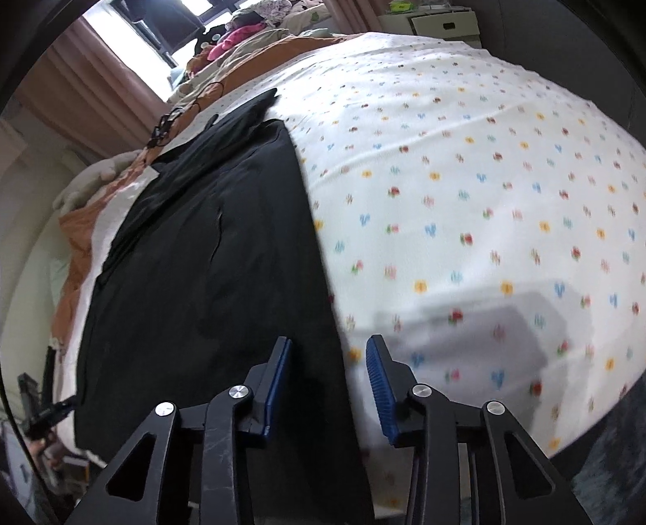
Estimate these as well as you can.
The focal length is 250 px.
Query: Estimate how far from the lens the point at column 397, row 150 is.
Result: 161 mm from the camera.
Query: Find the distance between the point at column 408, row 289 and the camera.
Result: It's about 115 mm away.
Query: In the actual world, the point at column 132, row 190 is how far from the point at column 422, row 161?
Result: Somewhere around 991 mm.
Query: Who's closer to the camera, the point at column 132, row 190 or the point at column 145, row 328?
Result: The point at column 145, row 328 is in front.
